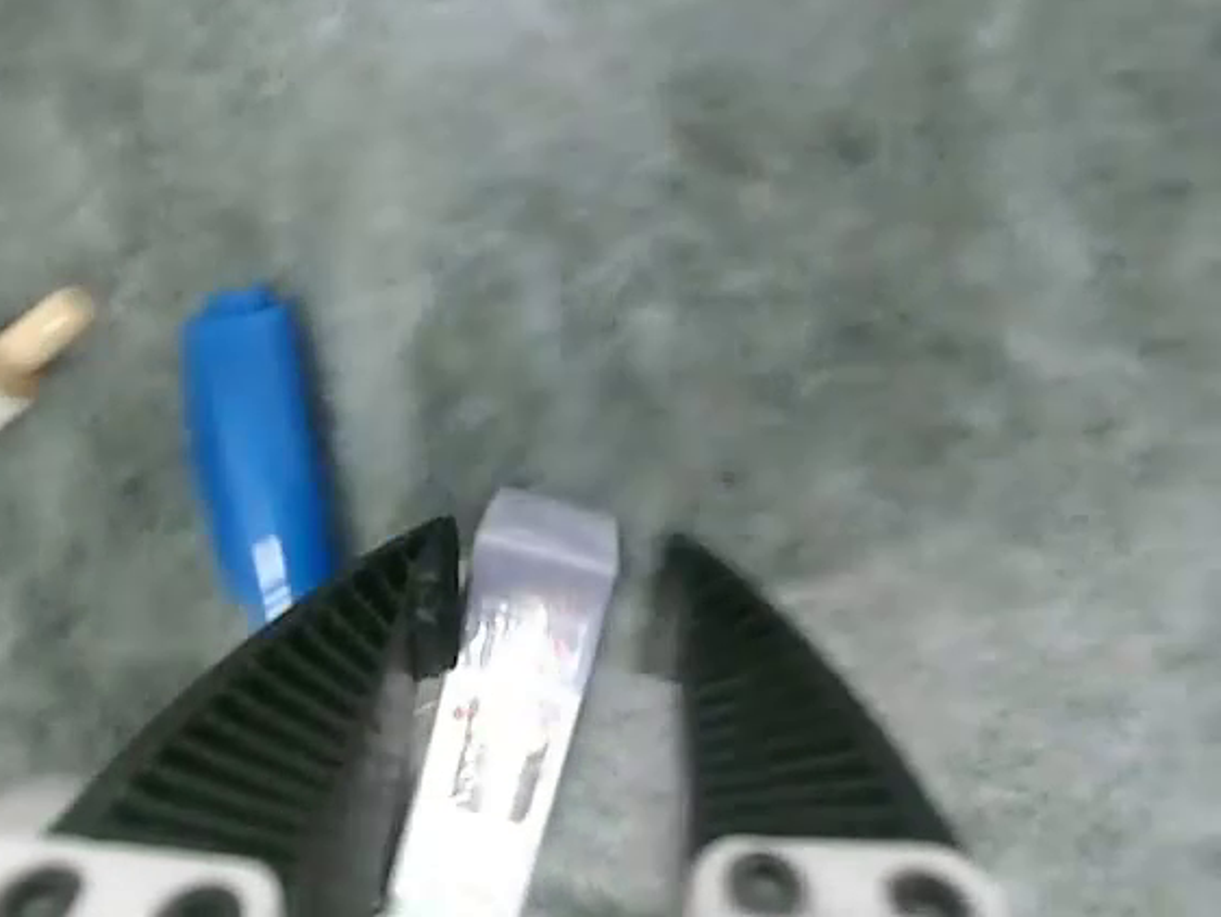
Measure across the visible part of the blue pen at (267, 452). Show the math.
True size ≈ 1.6 cm
Opposite edges: (195, 464), (326, 443)
Apparent size = √((326 - 195)² + (464 - 443)²) = 133 px
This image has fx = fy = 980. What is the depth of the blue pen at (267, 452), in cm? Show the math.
Depth = focal length · true size / apparent size = 980 · 1.6 / 133 = 11.8 cm
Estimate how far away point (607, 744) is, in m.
0.13
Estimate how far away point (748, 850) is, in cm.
7.8
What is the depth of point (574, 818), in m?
0.13
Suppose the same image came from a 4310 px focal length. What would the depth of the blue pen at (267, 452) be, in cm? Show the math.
Depth = focal length · true size / apparent size = 4310 · 1.6 / 133 = 51.8 cm
